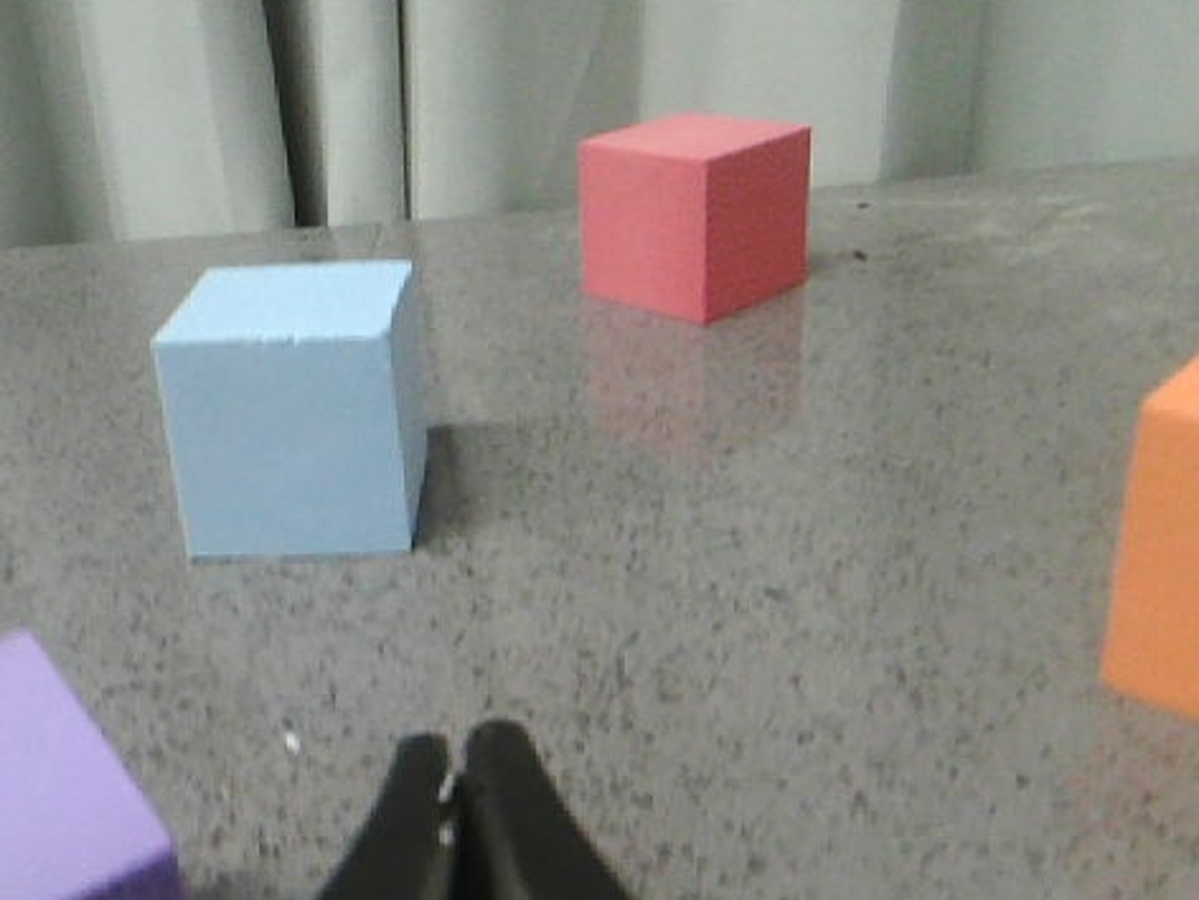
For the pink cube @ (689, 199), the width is 83mm.
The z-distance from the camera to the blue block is 306mm.
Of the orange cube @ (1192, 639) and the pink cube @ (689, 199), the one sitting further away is the pink cube.
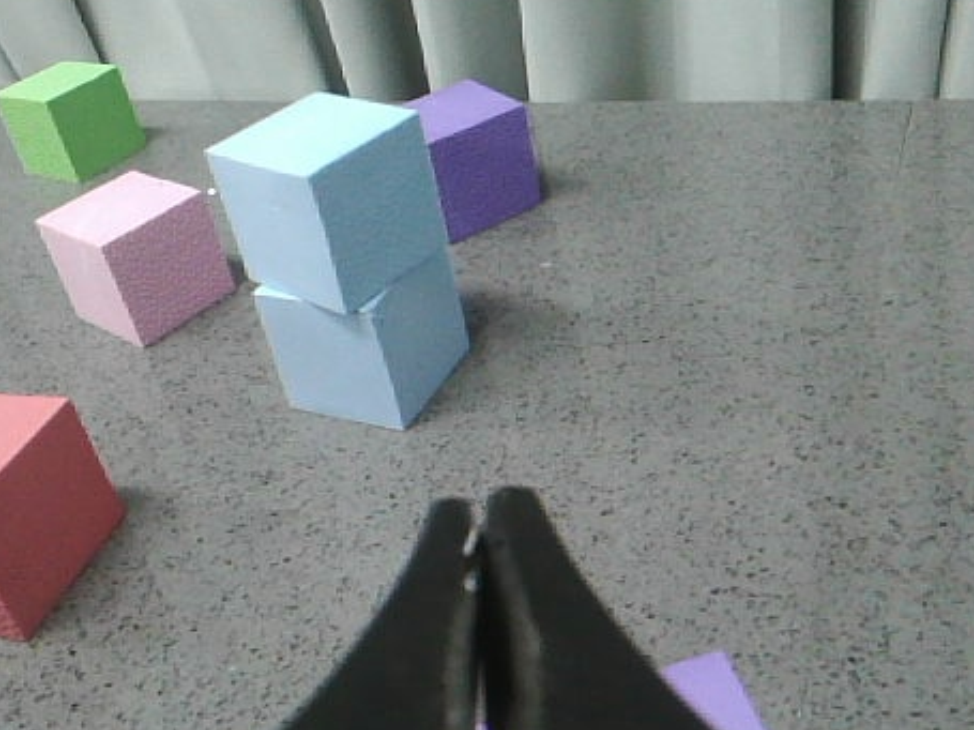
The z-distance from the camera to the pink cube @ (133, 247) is 504mm.
